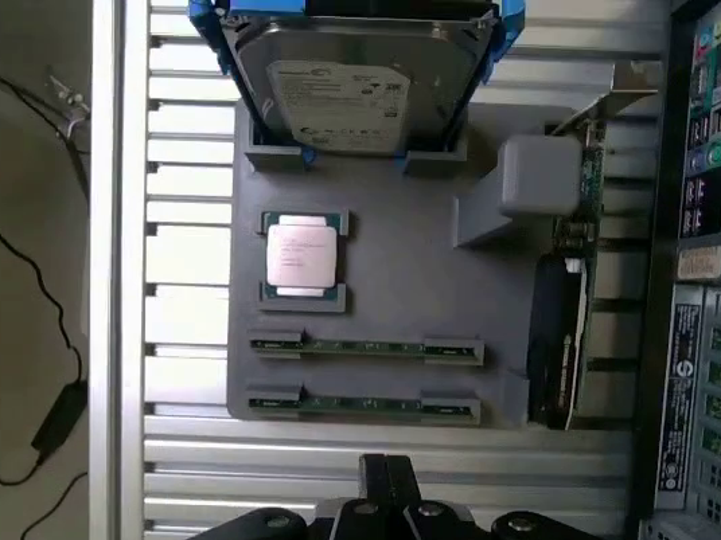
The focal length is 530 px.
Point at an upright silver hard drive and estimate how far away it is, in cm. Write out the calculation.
Position in the image: (361, 82)
Edge pixels: (249, 83), (466, 88)
Size in the image = sqrt((466 - 249)^2 + (88 - 83)^2) = 217 px
Real size: about 9.6 cm
Depth = focal length * real size / size in the image = 530 * 9.6 / 217 = 23.4 cm
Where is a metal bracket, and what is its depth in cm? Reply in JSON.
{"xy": [618, 94], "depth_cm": 21.6}
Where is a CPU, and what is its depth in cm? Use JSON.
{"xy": [306, 251], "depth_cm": 32.5}
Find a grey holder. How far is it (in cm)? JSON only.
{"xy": [371, 254], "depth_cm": 33.8}
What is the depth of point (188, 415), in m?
0.356
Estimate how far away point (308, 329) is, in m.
0.341
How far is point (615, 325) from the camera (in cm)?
34.7
